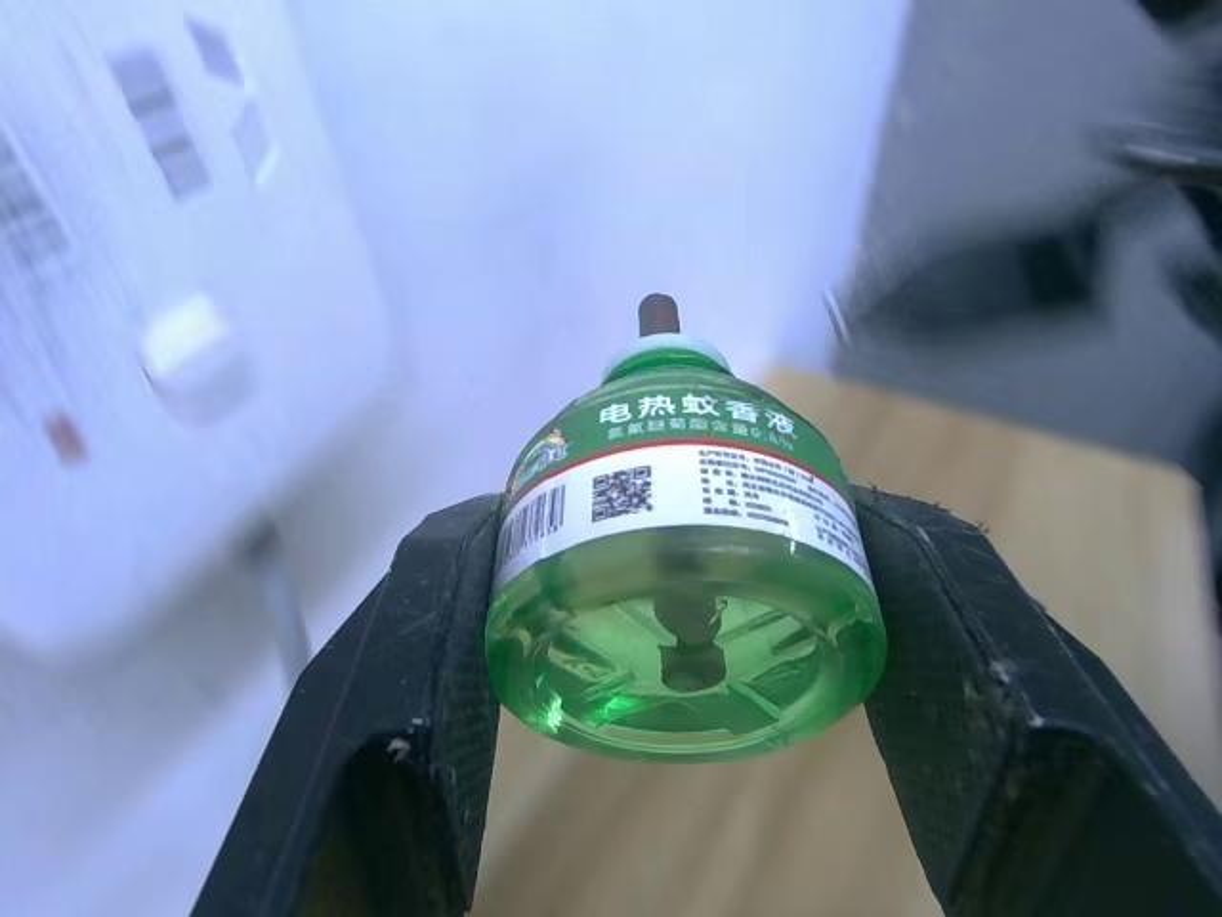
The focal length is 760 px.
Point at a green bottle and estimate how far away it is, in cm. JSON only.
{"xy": [684, 612], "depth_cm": 7.1}
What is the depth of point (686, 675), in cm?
7.9
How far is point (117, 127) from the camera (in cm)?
10.6
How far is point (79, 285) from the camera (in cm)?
10.5
